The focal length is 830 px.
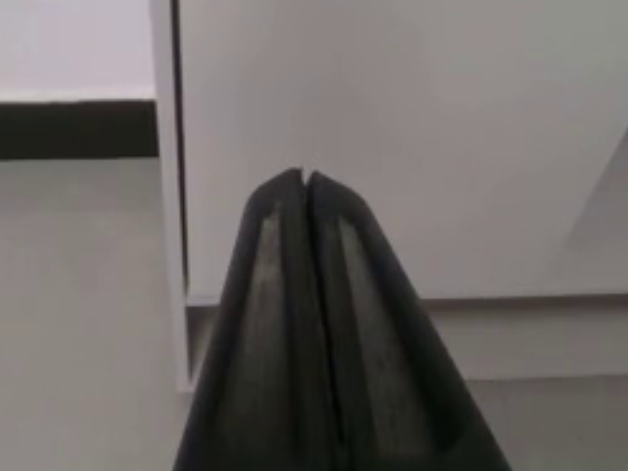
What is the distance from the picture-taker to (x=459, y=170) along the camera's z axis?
1.476ft

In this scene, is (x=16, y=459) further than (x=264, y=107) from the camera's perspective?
Yes

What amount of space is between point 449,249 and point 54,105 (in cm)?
36.9

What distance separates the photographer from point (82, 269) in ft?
2.197

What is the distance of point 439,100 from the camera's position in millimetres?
404

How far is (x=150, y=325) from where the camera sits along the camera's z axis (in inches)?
25.64

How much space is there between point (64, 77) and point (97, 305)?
0.192 metres

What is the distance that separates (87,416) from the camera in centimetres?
60.3

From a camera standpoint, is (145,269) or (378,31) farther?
(145,269)

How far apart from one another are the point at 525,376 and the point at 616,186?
6.44 inches

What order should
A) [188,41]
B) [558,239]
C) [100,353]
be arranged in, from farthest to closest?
[100,353]
[558,239]
[188,41]

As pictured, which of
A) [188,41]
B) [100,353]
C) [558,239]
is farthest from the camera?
[100,353]

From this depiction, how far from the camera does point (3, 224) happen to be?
68.2cm

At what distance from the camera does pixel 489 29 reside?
374mm

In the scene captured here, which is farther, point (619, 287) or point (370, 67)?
point (619, 287)

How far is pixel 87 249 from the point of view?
2.227ft

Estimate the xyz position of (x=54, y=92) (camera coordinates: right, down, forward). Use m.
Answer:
(-0.221, -0.121, 0.680)

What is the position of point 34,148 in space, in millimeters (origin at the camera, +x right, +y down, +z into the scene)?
(-251, -78, 714)

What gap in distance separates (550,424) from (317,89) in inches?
15.08

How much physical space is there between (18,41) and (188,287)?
0.279 meters

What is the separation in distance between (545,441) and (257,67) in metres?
0.410

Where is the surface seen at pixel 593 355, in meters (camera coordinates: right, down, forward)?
(0.218, 0.095, 0.677)

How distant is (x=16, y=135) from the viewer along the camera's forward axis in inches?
27.61
